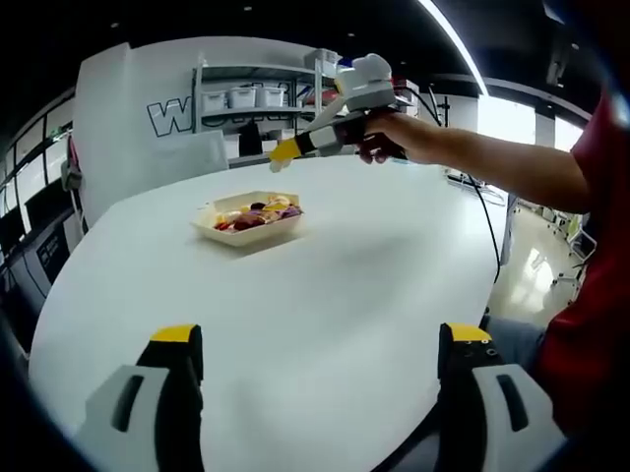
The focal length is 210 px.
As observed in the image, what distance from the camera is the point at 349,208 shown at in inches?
18.02

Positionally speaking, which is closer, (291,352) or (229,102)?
(291,352)

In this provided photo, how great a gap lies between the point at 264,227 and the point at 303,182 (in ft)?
1.399

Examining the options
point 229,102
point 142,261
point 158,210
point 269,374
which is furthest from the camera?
point 229,102

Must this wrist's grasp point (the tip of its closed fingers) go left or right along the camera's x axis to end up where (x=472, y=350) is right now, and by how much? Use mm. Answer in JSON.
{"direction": "right", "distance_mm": 74}

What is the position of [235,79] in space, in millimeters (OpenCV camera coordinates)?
(-1070, -2019, 1942)

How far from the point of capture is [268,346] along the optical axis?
160 mm

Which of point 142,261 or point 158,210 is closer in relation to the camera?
point 142,261

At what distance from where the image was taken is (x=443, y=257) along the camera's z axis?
282 mm

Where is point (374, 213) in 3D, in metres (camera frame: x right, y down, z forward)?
(0.119, -0.048, 0.434)

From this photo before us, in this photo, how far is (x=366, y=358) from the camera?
0.491 feet

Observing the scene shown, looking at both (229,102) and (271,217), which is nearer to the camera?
(271,217)

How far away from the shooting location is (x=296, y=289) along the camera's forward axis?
0.229 m

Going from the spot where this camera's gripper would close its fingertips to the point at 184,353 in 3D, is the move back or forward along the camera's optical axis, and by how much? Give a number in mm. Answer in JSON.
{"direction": "back", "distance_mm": 59}

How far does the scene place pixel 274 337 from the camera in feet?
0.555

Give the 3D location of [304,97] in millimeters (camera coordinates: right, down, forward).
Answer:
(-220, -2100, 2645)

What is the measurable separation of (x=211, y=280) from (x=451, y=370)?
26.0cm

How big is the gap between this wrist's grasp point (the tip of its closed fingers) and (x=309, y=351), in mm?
59

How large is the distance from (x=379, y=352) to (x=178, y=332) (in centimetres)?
15.3

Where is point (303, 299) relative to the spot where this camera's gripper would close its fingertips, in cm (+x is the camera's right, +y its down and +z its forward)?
(-1.4, 1.7, 9.1)

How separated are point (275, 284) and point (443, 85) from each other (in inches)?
234.24

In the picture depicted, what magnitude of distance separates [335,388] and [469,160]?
28.2 centimetres

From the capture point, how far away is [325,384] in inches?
5.09

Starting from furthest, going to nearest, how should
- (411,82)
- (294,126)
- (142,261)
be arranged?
(411,82) → (294,126) → (142,261)

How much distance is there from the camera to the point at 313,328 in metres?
0.180

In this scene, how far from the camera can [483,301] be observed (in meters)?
0.189

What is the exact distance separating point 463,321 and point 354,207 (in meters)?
0.339
